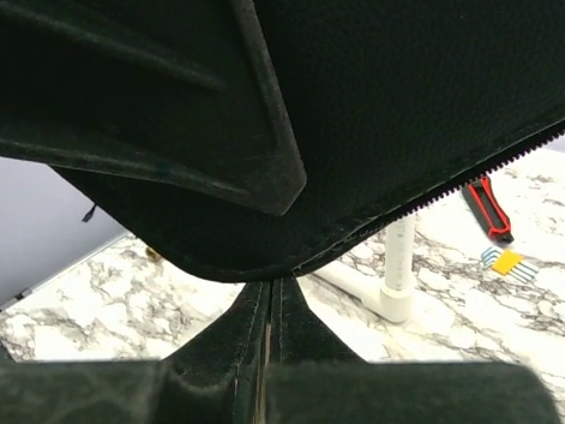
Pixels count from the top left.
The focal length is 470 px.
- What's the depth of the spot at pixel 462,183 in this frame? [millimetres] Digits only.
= 122
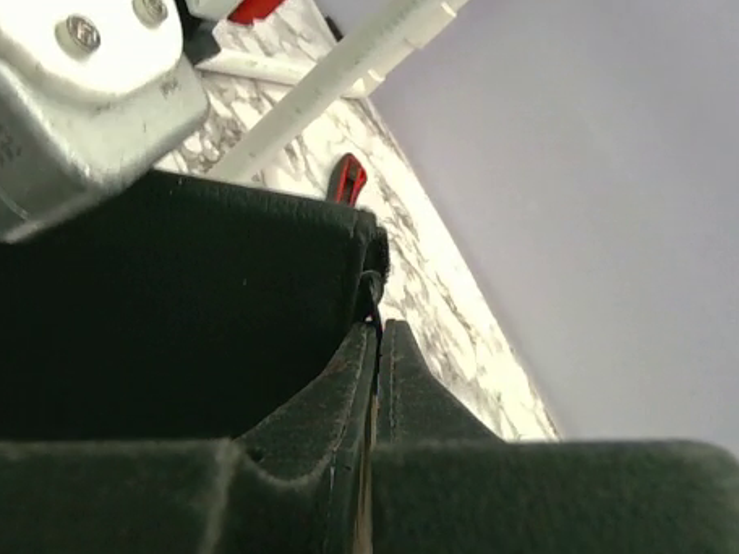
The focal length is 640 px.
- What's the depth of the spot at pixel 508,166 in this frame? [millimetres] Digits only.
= 794
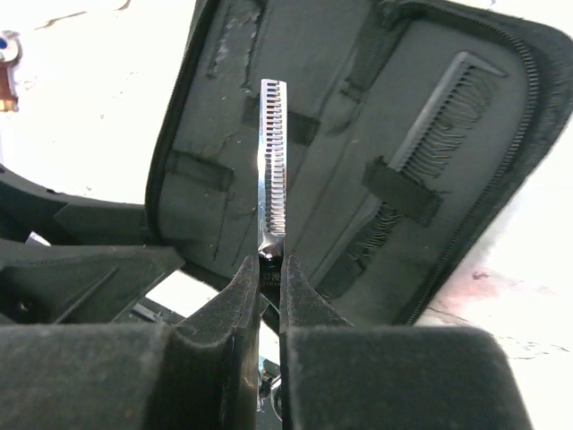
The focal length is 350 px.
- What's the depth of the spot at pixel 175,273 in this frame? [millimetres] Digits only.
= 331
